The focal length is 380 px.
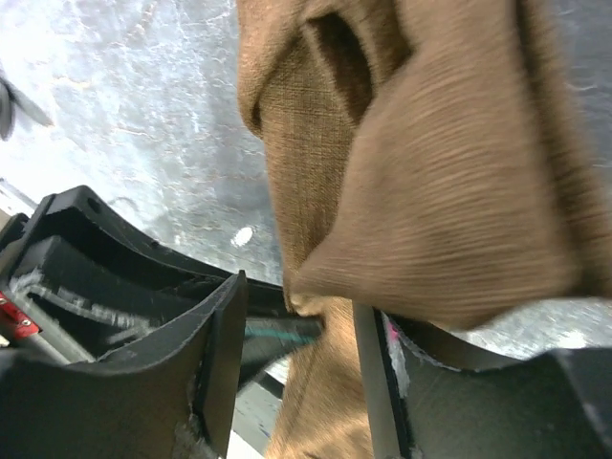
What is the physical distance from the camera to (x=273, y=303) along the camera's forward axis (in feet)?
0.594

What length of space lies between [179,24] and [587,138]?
16.4cm

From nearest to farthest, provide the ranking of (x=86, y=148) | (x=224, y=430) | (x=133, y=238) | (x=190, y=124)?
(x=224, y=430) → (x=133, y=238) → (x=190, y=124) → (x=86, y=148)

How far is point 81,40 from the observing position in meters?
0.228

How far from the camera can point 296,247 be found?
0.524 feet

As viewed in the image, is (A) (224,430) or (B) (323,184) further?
(B) (323,184)

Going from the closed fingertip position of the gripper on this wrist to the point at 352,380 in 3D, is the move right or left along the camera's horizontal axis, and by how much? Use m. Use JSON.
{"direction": "right", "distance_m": 0.024}

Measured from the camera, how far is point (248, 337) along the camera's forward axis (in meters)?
0.161

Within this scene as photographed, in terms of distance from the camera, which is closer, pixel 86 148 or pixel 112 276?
pixel 112 276

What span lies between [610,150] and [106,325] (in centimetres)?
15.4

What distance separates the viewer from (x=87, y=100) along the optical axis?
0.260 meters

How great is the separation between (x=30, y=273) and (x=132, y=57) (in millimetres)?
143

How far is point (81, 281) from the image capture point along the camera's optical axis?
120mm

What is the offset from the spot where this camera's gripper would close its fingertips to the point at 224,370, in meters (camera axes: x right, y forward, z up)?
(-0.020, -0.045, -0.018)

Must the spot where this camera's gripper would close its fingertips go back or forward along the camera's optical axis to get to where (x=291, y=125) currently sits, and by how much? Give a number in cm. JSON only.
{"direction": "back", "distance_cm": 1.8}

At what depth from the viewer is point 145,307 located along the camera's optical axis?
0.135m

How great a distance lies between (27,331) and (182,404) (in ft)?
0.265

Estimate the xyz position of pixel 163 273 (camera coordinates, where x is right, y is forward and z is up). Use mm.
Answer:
(-61, 161, -19)

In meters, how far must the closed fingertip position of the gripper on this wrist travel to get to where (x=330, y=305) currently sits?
0.025

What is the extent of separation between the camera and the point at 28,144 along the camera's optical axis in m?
0.390

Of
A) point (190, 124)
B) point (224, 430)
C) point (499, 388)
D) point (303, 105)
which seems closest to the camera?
point (499, 388)

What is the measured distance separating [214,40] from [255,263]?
0.117 meters

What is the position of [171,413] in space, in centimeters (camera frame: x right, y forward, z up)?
(-2.3, 6.4, -3.2)

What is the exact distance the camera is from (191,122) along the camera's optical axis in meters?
0.195

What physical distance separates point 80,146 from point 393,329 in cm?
31.0

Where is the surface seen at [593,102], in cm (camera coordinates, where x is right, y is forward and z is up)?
(7.1, 9.1, 3.1)

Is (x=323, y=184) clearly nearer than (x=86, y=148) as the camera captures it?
Yes
